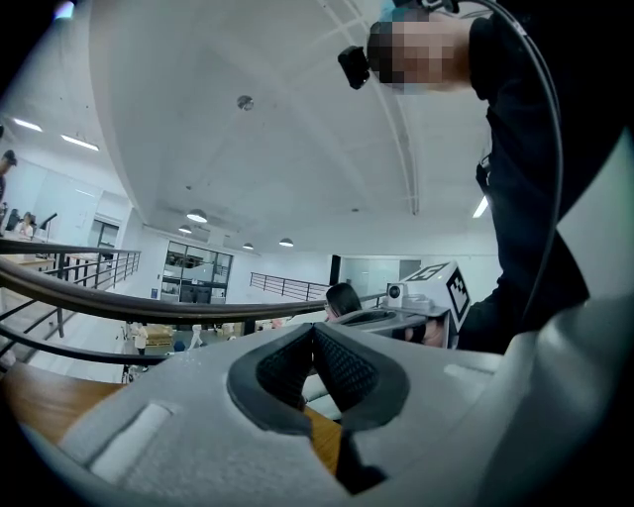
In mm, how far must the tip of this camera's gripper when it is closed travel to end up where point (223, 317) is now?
680

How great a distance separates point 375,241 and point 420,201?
1.979 m

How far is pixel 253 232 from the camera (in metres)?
7.612

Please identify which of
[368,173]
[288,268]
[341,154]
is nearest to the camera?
[341,154]

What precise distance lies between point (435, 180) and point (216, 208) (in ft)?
24.382

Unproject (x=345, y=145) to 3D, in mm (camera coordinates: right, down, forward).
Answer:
(604, -2066, 2501)

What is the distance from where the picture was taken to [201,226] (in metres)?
5.562

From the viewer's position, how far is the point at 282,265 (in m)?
7.344

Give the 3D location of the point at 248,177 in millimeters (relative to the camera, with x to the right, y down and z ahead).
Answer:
(-1819, -2064, 3718)

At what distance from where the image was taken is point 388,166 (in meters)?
2.828

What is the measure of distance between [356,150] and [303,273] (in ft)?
17.360

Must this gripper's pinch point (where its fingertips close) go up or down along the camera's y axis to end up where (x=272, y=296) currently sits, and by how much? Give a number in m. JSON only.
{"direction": "down", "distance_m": 2.191}

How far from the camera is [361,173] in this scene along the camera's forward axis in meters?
3.218

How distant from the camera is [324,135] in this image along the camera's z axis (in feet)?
7.684

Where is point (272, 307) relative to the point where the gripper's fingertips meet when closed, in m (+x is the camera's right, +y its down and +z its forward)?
(-0.249, 0.274, 0.728)

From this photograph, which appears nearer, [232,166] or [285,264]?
[232,166]

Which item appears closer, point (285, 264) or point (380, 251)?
point (380, 251)

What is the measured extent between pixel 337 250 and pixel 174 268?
24.793 ft

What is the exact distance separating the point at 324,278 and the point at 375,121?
17.942 ft

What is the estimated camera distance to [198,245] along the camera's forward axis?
20.830ft

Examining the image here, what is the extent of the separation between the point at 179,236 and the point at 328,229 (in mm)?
6734

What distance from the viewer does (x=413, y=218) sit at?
170.89 inches

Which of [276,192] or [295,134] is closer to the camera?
[295,134]

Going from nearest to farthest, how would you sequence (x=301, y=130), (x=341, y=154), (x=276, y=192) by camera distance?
(x=301, y=130) < (x=341, y=154) < (x=276, y=192)

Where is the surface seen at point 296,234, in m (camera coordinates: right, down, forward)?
(-0.784, -0.817, 6.766)

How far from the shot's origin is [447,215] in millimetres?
3791

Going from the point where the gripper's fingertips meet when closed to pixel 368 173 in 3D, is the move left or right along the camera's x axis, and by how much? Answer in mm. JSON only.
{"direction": "right", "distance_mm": 1262}
